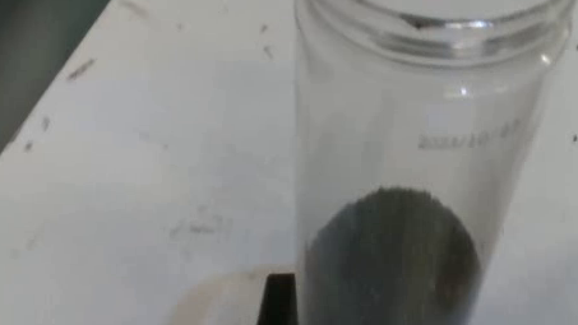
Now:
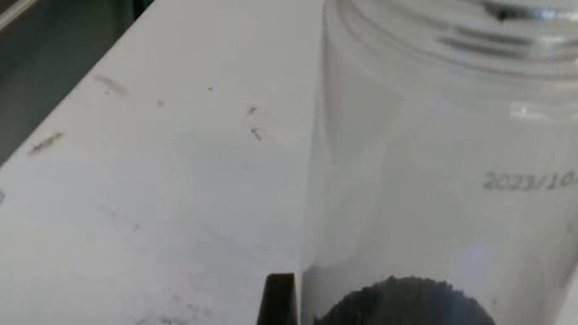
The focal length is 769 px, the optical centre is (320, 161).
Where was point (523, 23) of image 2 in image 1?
[436, 31]
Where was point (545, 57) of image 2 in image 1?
[456, 54]
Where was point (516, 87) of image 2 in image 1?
[436, 75]
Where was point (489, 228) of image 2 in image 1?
[429, 175]
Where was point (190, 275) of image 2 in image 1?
[214, 188]
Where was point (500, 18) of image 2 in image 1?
[418, 27]
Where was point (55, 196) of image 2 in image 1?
[93, 121]
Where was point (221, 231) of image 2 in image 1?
[239, 147]
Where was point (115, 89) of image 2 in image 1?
[138, 13]
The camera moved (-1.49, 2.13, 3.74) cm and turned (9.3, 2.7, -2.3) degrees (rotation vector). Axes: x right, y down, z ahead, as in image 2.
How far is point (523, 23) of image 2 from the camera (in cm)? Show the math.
Same point in image 1: (436, 31)
Lens distortion: small
Without the rotation = (436, 31) rotated by (-9.3, -2.7, 2.3) degrees = (400, 161)
Parallax in y = 161 − 23 = 138 px
Pixels from centre = 161 − 161 = 0 px
Depth = (focal length × move down − pixels from centre × move ahead) / parallax = (769 × 2.13 − 0 × 3.74) / 138 = (1637.97 − 0) / 138 = 1637.97 / 138 = 11.9 cm
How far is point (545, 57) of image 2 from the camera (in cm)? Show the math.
Same point in image 1: (456, 54)
Lens distortion: small
Without the rotation = (456, 54) rotated by (-9.3, -2.7, 2.3) degrees = (419, 185)
Parallax in y = 185 − 57 = 128 px
Pixels from centre = 185 − 161 = 24 px
Depth = (focal length × move down − pixels from centre × move ahead) / parallax = (769 × 2.13 − 24 × 3.74) / 128 = (1637.97 − 89.76) / 128 = 1548.21 / 128 = 12.1 cm
